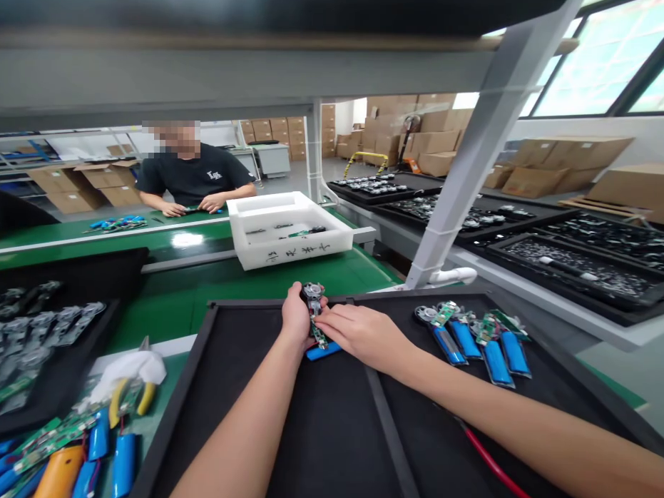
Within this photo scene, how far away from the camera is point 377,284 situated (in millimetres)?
591

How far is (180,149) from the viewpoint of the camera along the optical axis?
935 millimetres

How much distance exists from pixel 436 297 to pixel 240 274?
0.50 meters

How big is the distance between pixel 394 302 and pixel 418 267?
0.358ft

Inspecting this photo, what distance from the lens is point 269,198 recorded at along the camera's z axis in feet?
3.10

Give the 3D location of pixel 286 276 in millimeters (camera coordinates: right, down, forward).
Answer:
(-131, 105, 621)

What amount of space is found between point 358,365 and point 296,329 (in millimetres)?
112

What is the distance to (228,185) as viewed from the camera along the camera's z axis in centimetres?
111.5

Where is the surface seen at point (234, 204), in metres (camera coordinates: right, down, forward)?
(-0.391, -0.238, 0.849)

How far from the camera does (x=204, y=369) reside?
31.4 cm

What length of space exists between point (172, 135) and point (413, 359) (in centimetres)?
130.4

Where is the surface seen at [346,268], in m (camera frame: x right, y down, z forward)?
(0.039, 0.074, 0.657)

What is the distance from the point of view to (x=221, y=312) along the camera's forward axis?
405mm

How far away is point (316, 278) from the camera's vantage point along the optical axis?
2.056 feet

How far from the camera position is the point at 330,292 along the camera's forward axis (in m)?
0.57

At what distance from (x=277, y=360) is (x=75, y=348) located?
15.97 inches

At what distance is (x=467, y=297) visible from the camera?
0.48 metres
